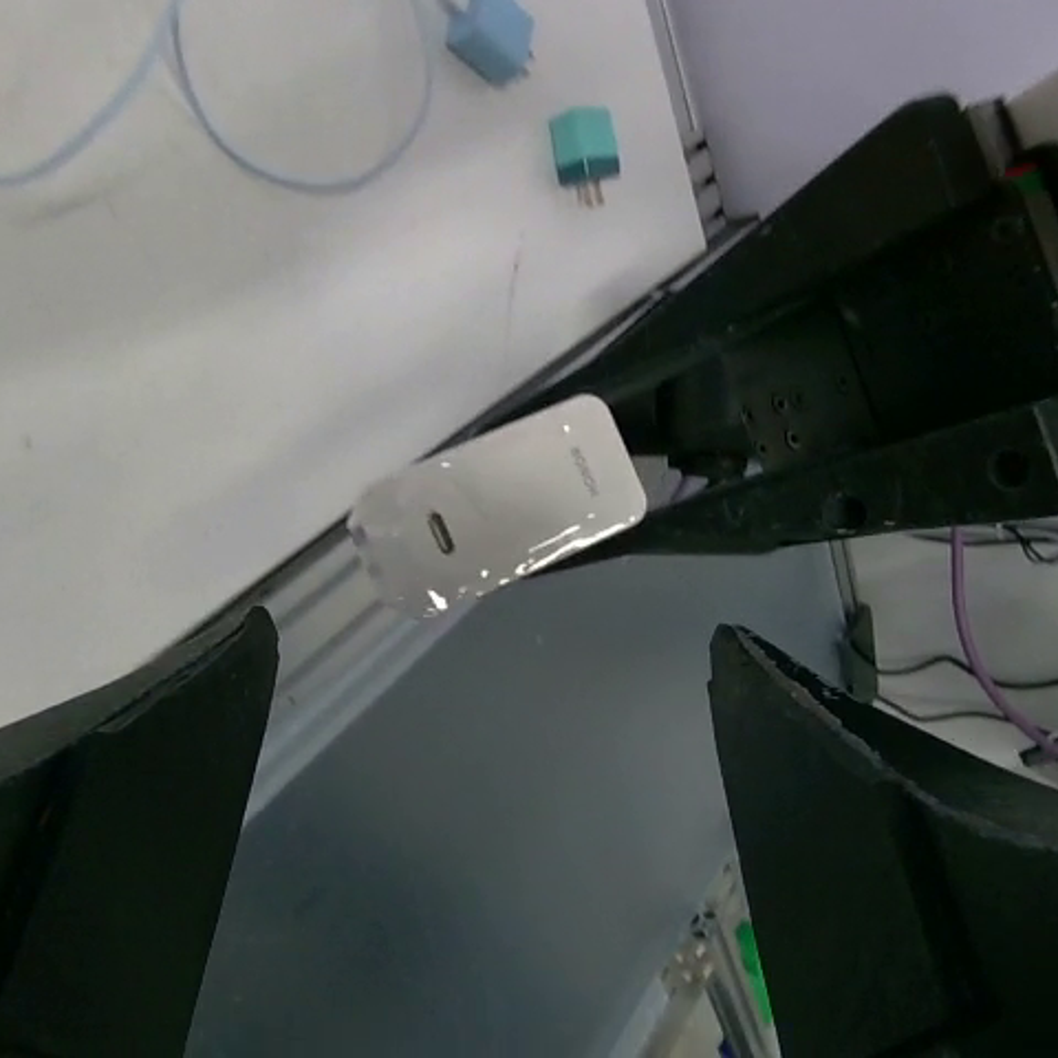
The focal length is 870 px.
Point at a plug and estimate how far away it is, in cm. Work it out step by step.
Position in the image: (488, 34)
Edge pixels: (446, 42), (530, 42)
Span in pixels = 530 − 446 = 84 px
Actual span ≈ 5.1 cm
Distance = focal length × actual span / span in pixels = 870 × 5.1 / 84 = 52.8 cm
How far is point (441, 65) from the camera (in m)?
0.504
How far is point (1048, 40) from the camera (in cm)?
58.0
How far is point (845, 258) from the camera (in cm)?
16.5
